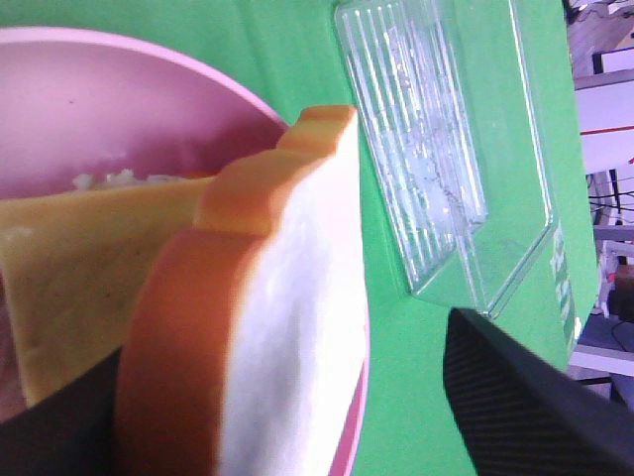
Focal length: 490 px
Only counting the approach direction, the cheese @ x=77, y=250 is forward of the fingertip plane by fourteen millimetres.
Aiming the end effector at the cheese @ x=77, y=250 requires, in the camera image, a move up.
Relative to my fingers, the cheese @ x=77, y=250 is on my left.
